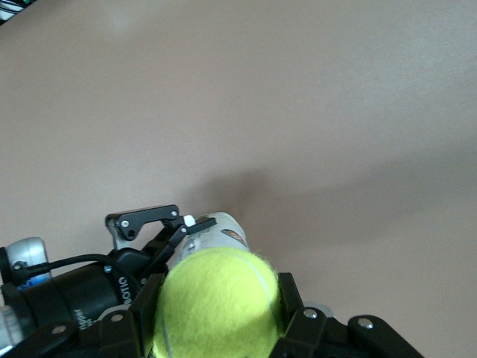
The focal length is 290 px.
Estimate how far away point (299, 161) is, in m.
0.372
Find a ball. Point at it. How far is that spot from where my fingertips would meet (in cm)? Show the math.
Where the fingertips would meet: at (221, 285), depth ≈ 16.4 cm
Ball: at (218, 301), depth ≈ 12.0 cm
Forward = object depth - fingertip depth = 12.0 - 16.4 = -4.4 cm
Right of the fingertips ≈ 0.2 cm
Down from the fingertips ≈ -0.9 cm
Straight-line distance = sqrt(forward^2 + right^2 + down^2) = sqrt((-4.4)^2 + 0.2^2 + (-0.9)^2) = 4.5 cm
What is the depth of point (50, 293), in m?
0.186
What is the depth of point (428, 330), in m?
0.361
